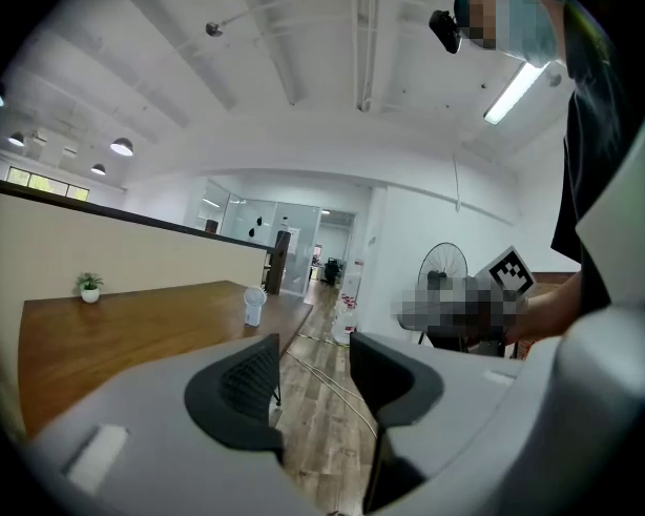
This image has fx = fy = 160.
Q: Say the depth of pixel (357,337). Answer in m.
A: 0.102 meters.
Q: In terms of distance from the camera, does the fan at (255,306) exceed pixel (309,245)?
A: No.
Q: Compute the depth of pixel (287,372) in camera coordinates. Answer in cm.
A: 116.7 centimeters.
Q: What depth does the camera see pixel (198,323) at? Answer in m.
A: 0.380 meters.
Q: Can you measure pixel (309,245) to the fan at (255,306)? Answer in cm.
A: 361.3 centimeters.
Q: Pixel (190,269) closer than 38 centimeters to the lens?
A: No.
